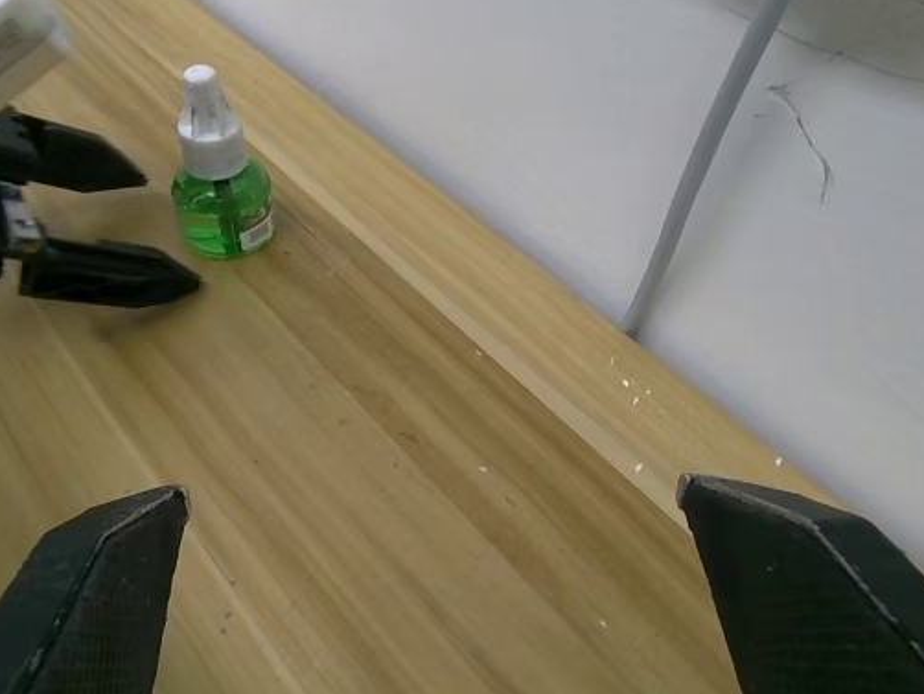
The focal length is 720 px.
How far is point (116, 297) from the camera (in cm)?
30.8
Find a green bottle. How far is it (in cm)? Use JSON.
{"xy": [221, 192], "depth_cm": 31.9}
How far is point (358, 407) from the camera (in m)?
0.30
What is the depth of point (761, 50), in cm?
22.0
